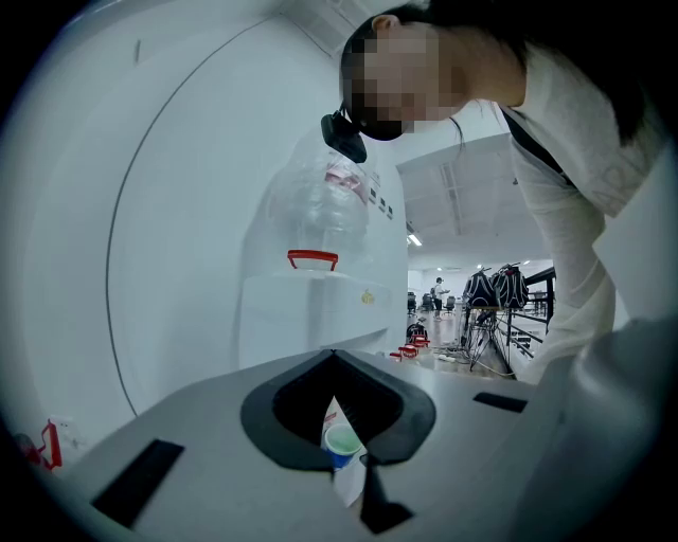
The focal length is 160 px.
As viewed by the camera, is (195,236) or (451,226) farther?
(451,226)

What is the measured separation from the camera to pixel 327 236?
369 millimetres

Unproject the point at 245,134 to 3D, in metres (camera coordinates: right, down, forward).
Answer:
(-0.285, -0.421, 0.365)

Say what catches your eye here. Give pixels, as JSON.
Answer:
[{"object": "cup", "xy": [341, 445]}]

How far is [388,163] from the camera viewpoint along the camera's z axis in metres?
1.240

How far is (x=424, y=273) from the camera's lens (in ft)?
18.489

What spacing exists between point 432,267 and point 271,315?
631.6 cm

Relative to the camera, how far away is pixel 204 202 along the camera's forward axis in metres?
0.308

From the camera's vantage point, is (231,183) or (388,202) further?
(388,202)

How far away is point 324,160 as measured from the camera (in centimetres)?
33.4

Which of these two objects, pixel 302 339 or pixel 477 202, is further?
pixel 477 202

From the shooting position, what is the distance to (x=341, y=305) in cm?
26.5

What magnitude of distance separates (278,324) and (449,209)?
17.798 feet

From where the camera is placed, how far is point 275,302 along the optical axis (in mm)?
280

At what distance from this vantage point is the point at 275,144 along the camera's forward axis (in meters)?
0.447

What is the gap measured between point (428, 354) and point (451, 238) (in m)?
5.637

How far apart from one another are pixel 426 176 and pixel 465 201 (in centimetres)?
159.9

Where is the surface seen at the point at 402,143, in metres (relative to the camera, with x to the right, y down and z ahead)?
(0.778, -1.533, 1.546)
